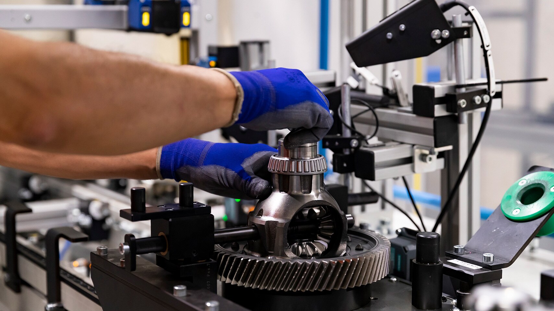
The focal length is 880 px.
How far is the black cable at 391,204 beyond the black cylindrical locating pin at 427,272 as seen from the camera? About 46 centimetres
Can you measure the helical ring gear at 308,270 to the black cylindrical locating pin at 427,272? About 16 centimetres
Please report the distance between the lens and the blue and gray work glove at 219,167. About 131 centimetres
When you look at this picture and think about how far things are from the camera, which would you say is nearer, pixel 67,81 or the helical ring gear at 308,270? Pixel 67,81
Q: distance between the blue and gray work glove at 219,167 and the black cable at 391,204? About 41 centimetres
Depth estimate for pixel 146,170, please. About 140 centimetres
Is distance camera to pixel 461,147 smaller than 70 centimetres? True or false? False
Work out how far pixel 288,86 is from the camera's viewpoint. About 112 centimetres
